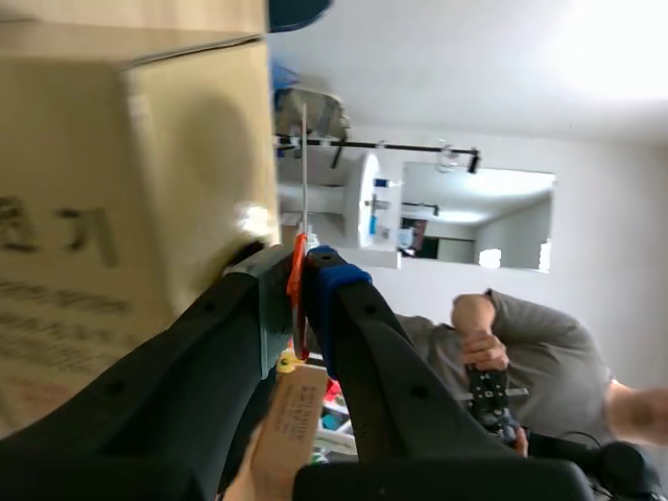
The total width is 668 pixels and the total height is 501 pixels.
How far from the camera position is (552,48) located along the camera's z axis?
1537 mm

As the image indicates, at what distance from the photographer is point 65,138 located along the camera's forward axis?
106mm

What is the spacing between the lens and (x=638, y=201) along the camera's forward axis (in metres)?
2.271

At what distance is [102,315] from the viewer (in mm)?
138

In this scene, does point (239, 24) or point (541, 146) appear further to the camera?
point (541, 146)

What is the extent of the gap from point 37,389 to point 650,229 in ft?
9.197

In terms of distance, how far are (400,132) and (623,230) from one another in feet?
4.575

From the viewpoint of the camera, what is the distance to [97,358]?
151 mm

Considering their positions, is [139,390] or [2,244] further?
[2,244]

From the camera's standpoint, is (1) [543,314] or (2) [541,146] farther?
(2) [541,146]

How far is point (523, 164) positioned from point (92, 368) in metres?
2.580

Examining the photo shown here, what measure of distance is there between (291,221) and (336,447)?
164.3 centimetres

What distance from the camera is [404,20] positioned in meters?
1.484

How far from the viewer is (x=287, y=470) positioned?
0.574m

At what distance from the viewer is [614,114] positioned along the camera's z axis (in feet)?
6.479

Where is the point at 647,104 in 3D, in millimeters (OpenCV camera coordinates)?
(1413, -659, 1847)

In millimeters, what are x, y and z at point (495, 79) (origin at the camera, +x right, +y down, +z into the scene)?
(695, -754, 1813)
